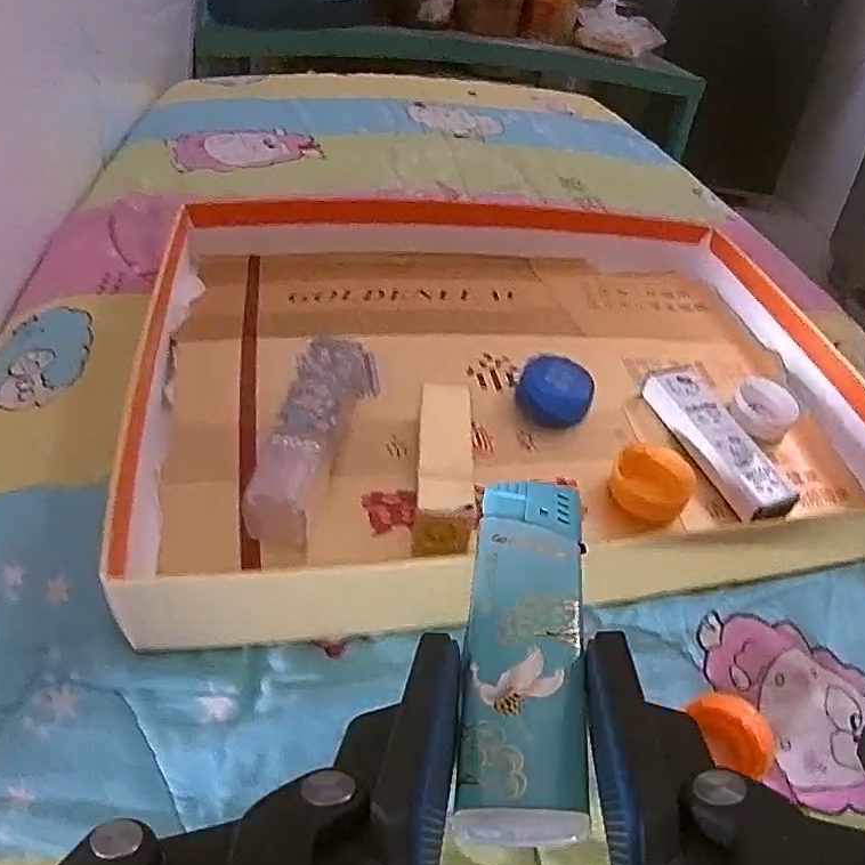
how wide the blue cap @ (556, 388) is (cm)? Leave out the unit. 2.9
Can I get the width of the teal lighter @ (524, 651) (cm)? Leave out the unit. 1.9
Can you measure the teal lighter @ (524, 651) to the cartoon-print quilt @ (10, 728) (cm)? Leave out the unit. 14.4
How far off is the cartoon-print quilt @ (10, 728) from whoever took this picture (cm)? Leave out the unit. 14.0
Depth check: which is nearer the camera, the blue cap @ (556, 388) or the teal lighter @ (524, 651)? teal lighter
